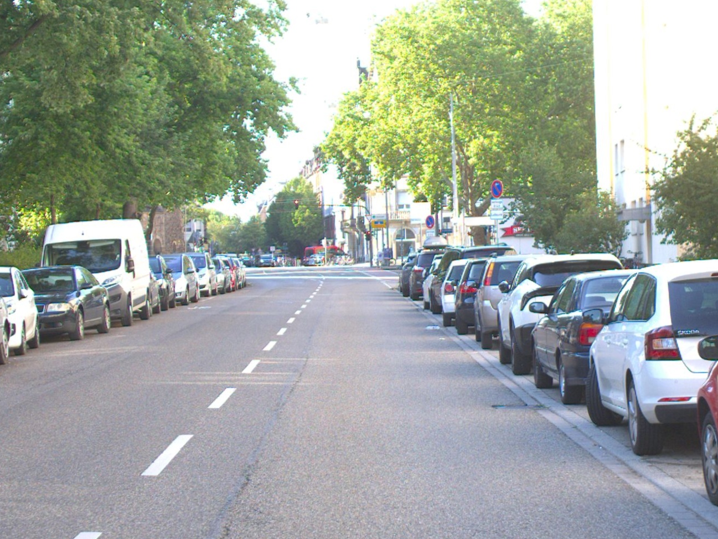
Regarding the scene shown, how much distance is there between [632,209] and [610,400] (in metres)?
57.5

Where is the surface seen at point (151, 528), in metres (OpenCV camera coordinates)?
(-1.22, 1.52, 11.22)

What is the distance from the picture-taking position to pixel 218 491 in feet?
42.8

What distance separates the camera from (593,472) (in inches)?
551

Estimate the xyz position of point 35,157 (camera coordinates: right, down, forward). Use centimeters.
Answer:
(-1084, -371, 6371)

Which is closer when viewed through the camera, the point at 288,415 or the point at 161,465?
the point at 161,465

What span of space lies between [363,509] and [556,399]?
31.6 feet

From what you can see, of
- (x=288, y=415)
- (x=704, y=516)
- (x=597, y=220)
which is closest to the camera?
(x=704, y=516)

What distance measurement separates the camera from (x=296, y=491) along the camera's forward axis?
510 inches

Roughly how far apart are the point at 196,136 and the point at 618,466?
204 feet

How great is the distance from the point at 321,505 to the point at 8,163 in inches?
2092

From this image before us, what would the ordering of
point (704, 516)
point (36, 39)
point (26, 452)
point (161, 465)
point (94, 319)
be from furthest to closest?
point (36, 39) → point (94, 319) → point (26, 452) → point (161, 465) → point (704, 516)

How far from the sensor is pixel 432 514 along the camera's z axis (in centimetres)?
1170

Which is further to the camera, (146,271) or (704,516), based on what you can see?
(146,271)

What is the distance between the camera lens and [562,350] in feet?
70.2

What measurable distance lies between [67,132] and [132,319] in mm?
20882

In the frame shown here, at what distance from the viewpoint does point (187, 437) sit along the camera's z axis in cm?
1696

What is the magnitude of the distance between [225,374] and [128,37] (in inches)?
788

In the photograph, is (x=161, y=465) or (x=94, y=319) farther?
(x=94, y=319)

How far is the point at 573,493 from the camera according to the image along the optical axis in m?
12.8

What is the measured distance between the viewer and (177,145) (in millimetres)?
75810

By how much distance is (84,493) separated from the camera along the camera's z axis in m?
13.0

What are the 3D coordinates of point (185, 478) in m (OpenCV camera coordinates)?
(-1.26, 1.51, 13.81)
